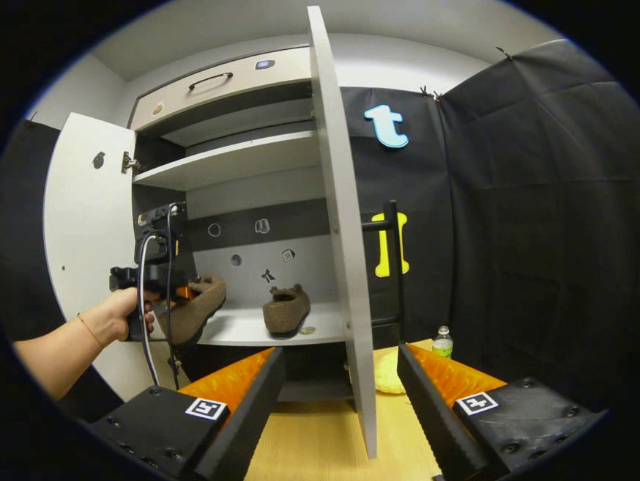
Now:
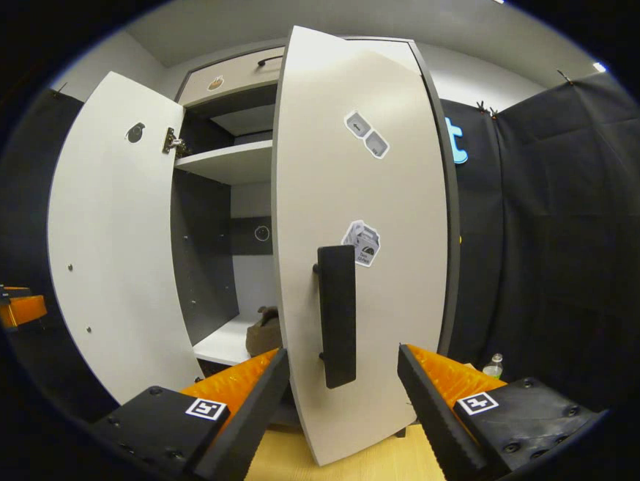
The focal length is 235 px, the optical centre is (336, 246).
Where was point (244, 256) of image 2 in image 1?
[203, 251]
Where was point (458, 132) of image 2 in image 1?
[398, 118]
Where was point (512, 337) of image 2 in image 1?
[474, 312]
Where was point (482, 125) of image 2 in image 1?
[425, 109]
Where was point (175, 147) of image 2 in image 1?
[131, 166]
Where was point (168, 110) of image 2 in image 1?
[122, 137]
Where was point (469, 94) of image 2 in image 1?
[413, 81]
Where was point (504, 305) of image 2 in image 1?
[463, 279]
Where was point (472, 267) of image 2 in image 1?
[423, 244]
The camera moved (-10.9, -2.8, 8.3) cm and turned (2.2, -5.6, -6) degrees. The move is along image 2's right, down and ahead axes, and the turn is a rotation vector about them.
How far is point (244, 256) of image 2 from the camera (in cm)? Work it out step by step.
In image 1: (203, 251)
Lens distortion: too large to triangulate
Estimated depth ≈ 66.1 cm
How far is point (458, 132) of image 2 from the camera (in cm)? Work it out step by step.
In image 1: (398, 118)
Lens distortion: too large to triangulate
Estimated depth ≈ 94.5 cm
